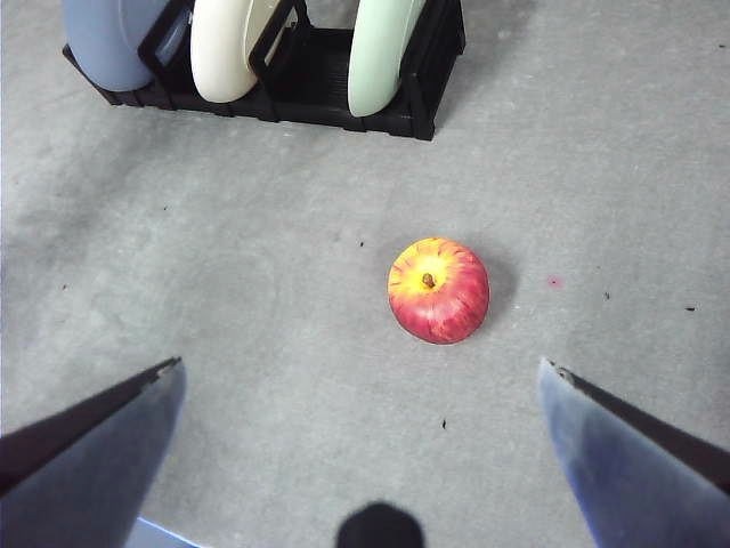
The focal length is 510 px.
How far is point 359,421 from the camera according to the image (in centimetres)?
37.8

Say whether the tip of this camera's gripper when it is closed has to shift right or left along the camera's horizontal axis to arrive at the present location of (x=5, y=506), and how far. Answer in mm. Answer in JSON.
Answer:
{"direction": "left", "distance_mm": 52}

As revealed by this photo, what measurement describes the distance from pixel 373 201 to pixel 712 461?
38.8 centimetres

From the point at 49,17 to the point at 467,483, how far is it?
82.9 cm

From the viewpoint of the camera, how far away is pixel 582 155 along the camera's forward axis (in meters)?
0.425

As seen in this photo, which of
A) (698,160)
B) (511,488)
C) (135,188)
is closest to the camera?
(511,488)

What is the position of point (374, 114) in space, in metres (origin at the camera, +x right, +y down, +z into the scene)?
(0.000, -0.144, 0.471)

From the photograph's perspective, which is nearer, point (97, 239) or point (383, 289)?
point (383, 289)

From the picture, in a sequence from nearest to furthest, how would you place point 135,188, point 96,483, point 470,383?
point 96,483, point 470,383, point 135,188

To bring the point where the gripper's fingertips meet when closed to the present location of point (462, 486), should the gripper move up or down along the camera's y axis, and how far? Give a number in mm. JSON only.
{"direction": "down", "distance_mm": 117}

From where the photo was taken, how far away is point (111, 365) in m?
0.450

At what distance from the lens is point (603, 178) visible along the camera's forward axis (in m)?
0.411

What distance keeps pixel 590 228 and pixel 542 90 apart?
147mm

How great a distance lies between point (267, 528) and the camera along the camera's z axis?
362 millimetres

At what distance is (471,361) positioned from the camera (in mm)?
376

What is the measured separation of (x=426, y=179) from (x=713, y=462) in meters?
0.386

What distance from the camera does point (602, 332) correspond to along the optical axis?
1.186 ft

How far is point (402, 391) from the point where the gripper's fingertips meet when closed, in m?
0.255

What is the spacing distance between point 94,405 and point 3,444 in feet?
0.055

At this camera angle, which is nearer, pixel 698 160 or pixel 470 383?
pixel 470 383

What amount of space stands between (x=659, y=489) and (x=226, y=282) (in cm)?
41.1

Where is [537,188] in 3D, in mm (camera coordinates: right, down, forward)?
(134, -68, 423)

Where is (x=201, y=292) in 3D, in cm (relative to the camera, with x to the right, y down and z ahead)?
(-15.4, 1.8, 46.0)

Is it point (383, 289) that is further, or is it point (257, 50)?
point (257, 50)

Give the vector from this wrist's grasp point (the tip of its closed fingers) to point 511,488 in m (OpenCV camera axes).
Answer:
(0.089, 0.114, 0.201)

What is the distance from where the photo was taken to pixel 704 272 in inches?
14.23

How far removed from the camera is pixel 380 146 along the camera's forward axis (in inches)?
19.02
